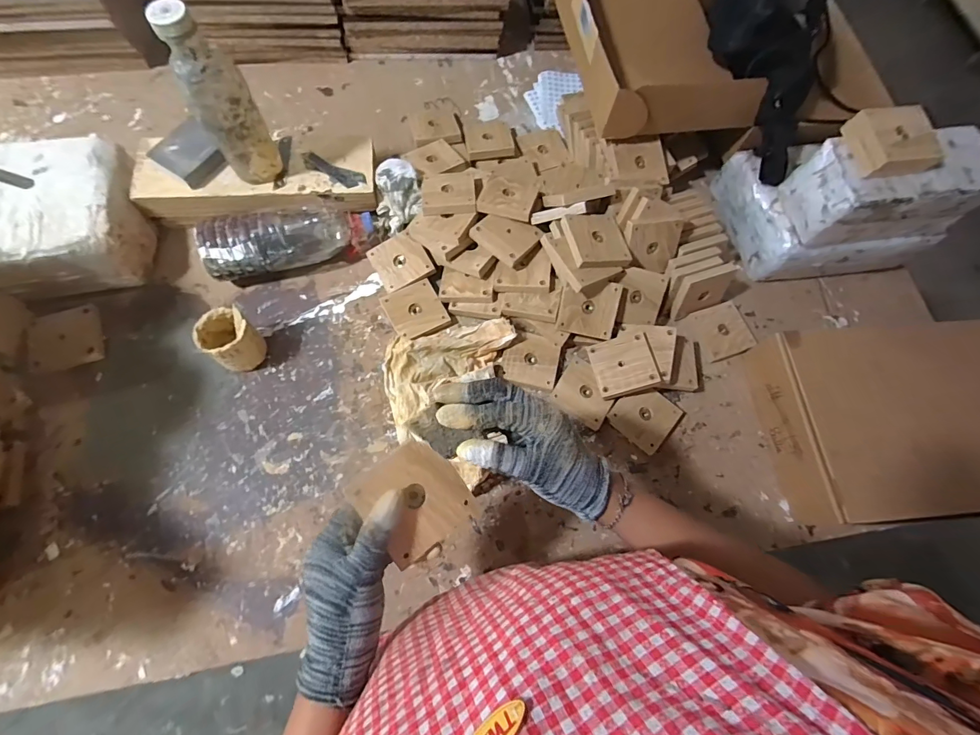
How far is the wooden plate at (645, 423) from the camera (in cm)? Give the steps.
Edge pixels: (616, 400), (667, 438)
Physical span: about 9.4 cm
Span in pixels = sqrt((667 - 616)^2 + (438 - 400)^2) = 64 px
Focal length: about 420 px
Distance = focal length * physical span / span in pixels = 420 * 9.4 / 64 = 61.7 cm
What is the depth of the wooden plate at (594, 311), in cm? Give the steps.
Edge pixels: (611, 282), (599, 340)
Physical span: about 8.7 cm
Span in pixels = sqrt((611 - 599)^2 + (340 - 282)^2) = 59 px
Distance = focal length * physical span / span in pixels = 420 * 8.7 / 59 = 61.9 cm
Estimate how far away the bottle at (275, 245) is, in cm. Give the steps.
Edge pixels: (197, 253), (378, 236)
Physical span: about 27.1 cm
Span in pixels = sqrt((378 - 197)^2 + (253 - 236)^2) = 182 px
Distance = focal length * physical span / span in pixels = 420 * 27.1 / 182 = 62.5 cm
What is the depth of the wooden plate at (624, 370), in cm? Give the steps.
Edge pixels: (594, 375), (653, 355)
Physical span: about 9.0 cm
Span in pixels = sqrt((653 - 594)^2 + (375 - 355)^2) = 62 px
Distance = focal length * physical span / span in pixels = 420 * 9.0 / 62 = 61.0 cm
